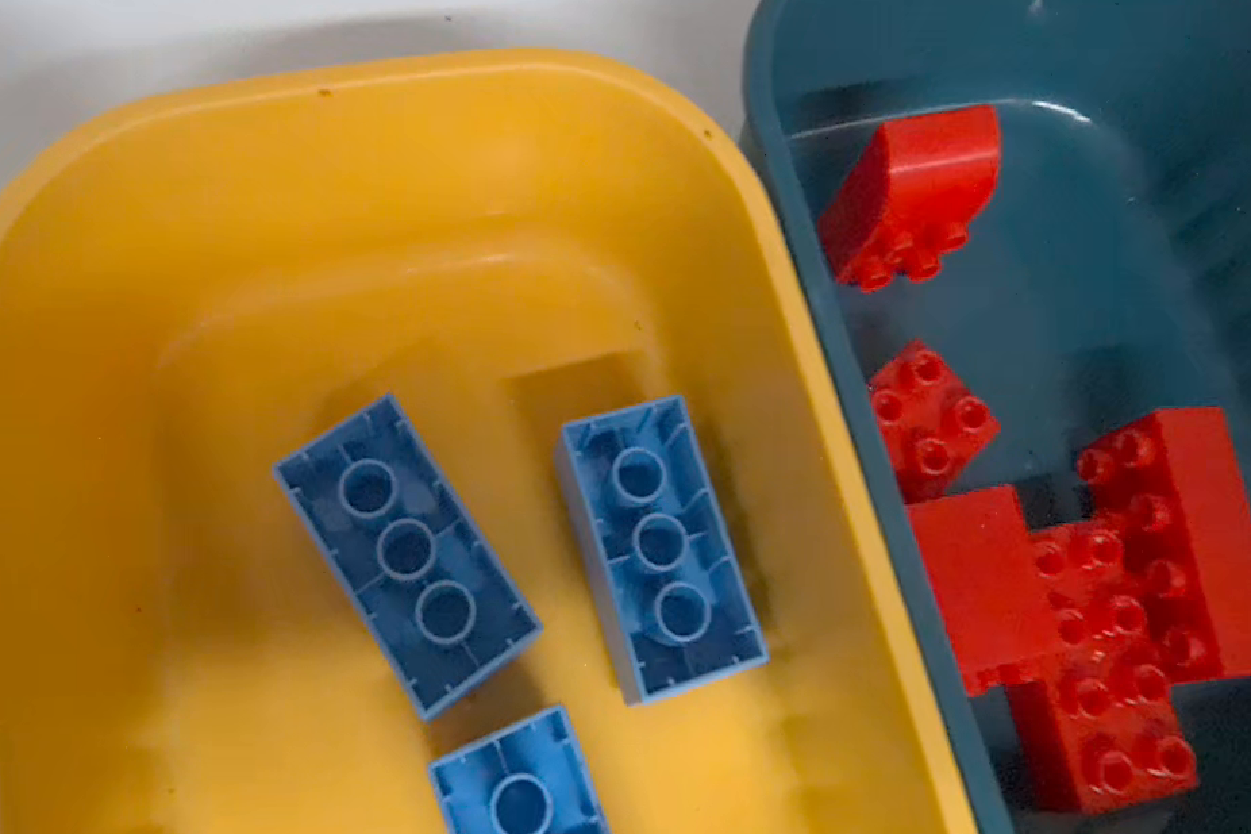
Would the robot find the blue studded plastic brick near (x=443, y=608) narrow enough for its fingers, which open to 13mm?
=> no
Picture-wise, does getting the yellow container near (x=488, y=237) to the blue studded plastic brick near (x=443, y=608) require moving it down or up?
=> down
